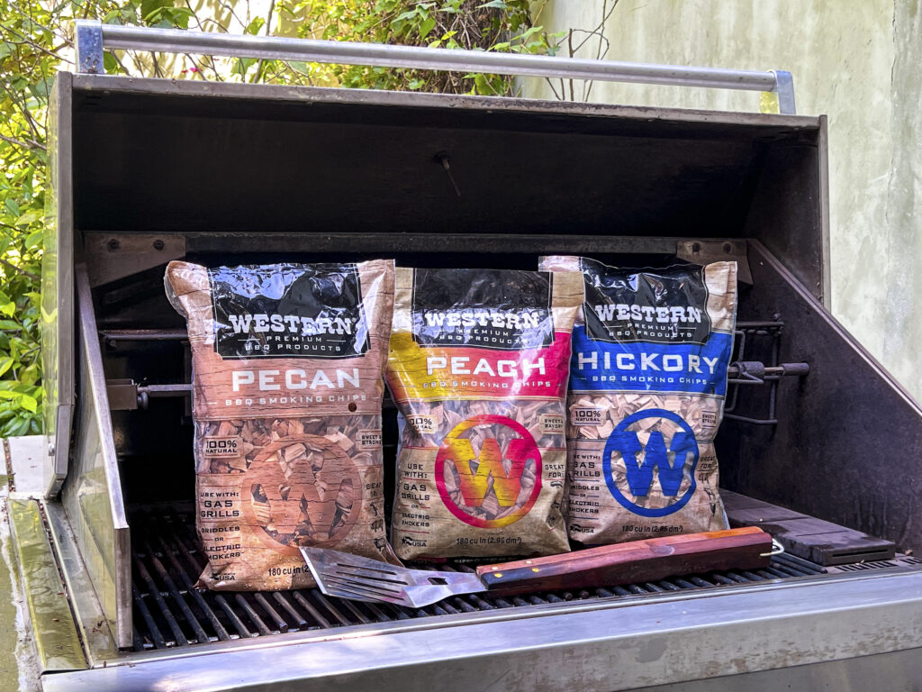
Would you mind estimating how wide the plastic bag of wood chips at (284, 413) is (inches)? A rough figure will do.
7in
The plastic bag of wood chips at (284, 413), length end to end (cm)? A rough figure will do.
I'd say 30cm.
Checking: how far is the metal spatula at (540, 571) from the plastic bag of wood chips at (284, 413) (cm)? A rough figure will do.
About 28cm, straight-line.
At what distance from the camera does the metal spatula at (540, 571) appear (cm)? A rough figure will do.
128cm, roughly.
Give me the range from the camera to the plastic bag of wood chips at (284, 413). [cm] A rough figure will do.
I'd say 131cm.
